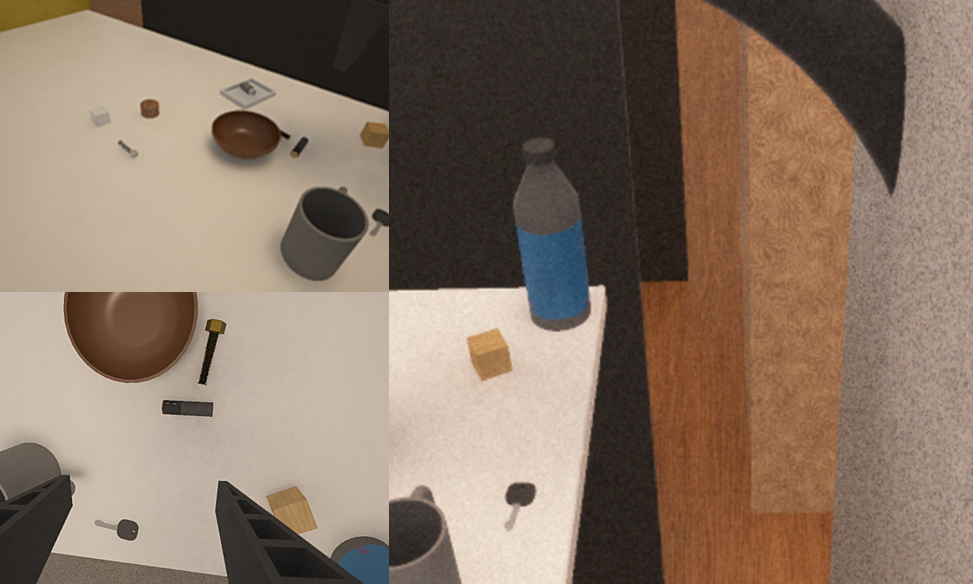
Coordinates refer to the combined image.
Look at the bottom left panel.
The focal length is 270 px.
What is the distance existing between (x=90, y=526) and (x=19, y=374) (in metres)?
0.191

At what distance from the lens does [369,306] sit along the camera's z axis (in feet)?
0.848

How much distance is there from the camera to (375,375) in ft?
0.888

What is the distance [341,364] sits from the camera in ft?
0.884

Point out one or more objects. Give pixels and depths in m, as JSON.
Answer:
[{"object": "bowl", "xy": [130, 323], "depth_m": 0.263}, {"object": "mug", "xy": [5, 471], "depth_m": 0.229}, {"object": "bolt", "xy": [211, 345], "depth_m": 0.258}, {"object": "key", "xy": [122, 529], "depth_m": 0.313}, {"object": "block", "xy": [292, 510], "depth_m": 0.269}, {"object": "battery", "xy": [187, 408], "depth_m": 0.269}]

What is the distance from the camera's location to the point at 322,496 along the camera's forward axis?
0.979ft

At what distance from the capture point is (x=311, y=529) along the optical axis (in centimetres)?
27.2

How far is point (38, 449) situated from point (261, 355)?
252 mm

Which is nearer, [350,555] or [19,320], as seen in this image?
[19,320]

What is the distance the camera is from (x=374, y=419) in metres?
0.279

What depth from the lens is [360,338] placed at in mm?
264

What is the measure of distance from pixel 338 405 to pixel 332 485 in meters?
0.082

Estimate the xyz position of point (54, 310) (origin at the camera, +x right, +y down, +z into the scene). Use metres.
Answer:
(-0.141, -0.129, 0.266)

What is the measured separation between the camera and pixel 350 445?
286 mm

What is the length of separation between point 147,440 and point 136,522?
10.0cm

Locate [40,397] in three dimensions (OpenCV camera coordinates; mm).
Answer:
(-170, -45, 286)
